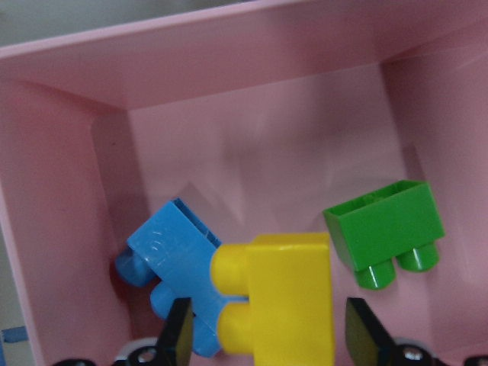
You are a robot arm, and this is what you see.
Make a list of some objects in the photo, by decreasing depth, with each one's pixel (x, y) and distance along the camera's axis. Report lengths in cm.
1. pink plastic bin: [262, 116]; 25.2 cm
2. green toy block: [401, 219]; 22.5 cm
3. blue toy block: [174, 245]; 21.6 cm

